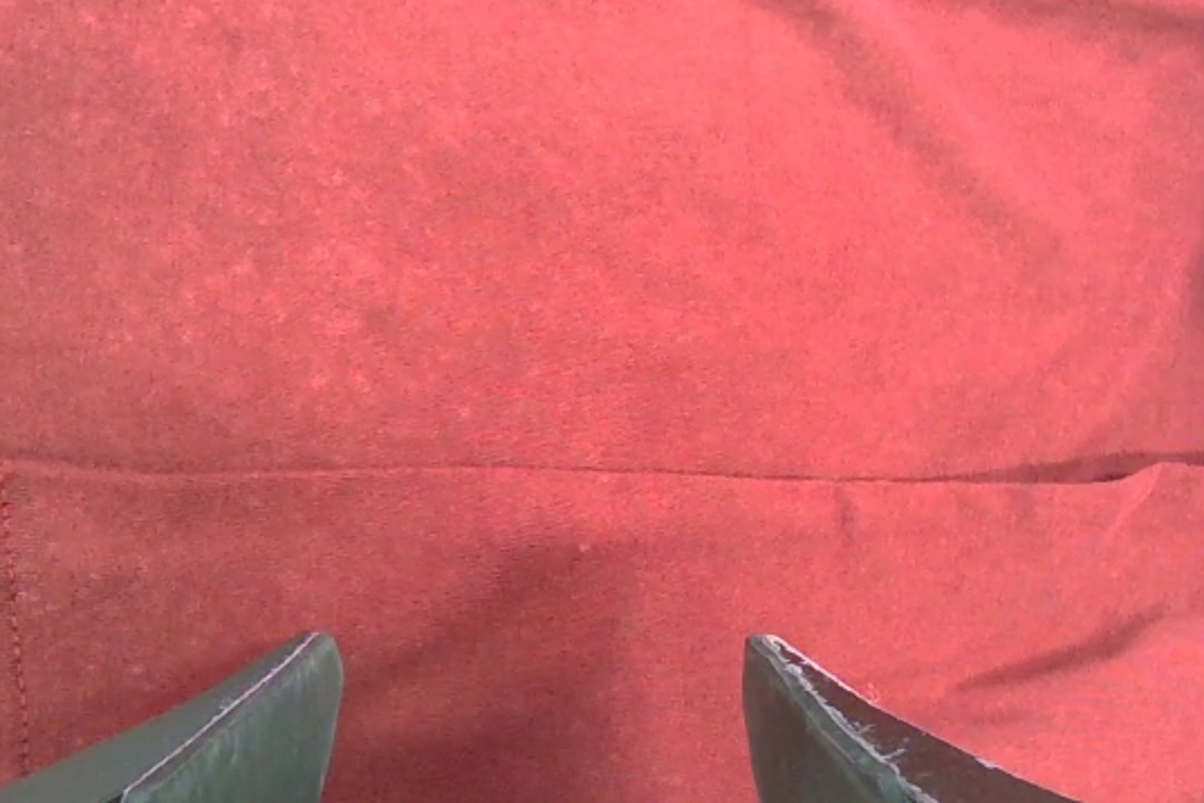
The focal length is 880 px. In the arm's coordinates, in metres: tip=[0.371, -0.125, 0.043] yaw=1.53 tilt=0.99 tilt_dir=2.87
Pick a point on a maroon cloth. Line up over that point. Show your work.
Maroon cloth: pixel (539, 333)
Where the gripper would land: (492, 645)
Error right in the picture ≈ 0.008 m
Error up in the picture ≈ 0.065 m
Picture right, in the arm's axes = (cos(yaw), sin(yaw)) = (cos(1.53), sin(1.53)) = (0.041, 0.999)
Picture up, in the arm's axes = (-sin(yaw), cos(yaw)) = (-0.999, 0.041)
Move = error right * picture right + error up * picture up = 0.008 * (0.041, 0.999) + 0.065 * (-0.999, 0.041) = (-0.065, 0.011) m
Target = tip + move = (0.371, -0.125) + (-0.065, 0.011) = (0.306, -0.114) m
Distance to move = sqrt((-0.065)^2 + 0.011^2) = 0.066 m
Lined up before the move (within 0.02 m)? 0.066 >= 0.02, so no
